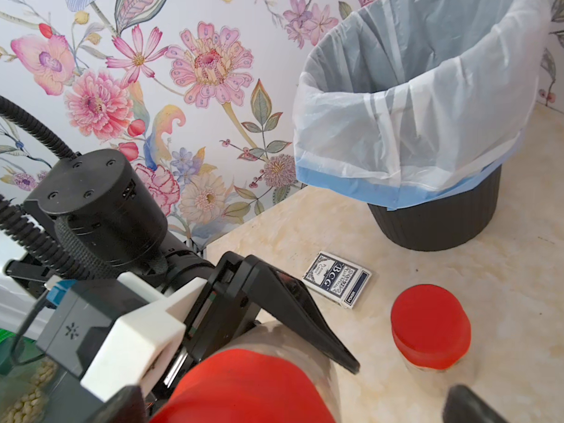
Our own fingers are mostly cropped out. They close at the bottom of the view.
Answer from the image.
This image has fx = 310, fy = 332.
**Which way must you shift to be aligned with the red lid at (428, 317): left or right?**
Right.

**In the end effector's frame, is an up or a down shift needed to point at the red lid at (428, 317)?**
Down.

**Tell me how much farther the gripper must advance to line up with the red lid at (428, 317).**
16.4 cm.

